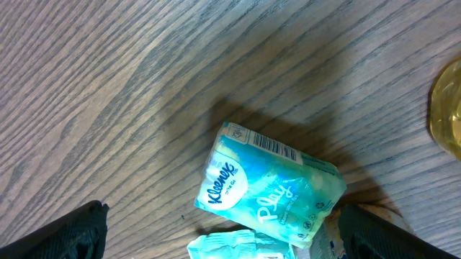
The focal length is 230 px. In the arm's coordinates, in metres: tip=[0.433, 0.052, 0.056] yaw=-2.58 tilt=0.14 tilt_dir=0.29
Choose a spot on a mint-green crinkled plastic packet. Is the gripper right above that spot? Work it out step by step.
Mint-green crinkled plastic packet: pixel (271, 188)
Where the gripper would land: (236, 169)
Error right in the image ≈ 0.019 m
Error up in the image ≈ -0.009 m
Image right, in the arm's axes = (cos(yaw), sin(yaw)) = (cos(-2.58), sin(-2.58)) = (-0.846, -0.533)
Image up, in the arm's axes = (-sin(yaw), cos(yaw)) = (0.533, -0.846)
Move = error right · image right + error up · image up = 0.019 · (-0.846, -0.533) + (-0.009) · (0.533, -0.846) = (-0.021, -0.003) m
New position = tip + move = (0.433, 0.052) + (-0.021, -0.003) = (0.412, 0.049) m
Distance to move = √((-0.021)² + (-0.003)²) = 0.021 m
Lined up (within 0.02 m)? 0.021 ≥ 0.02, so no
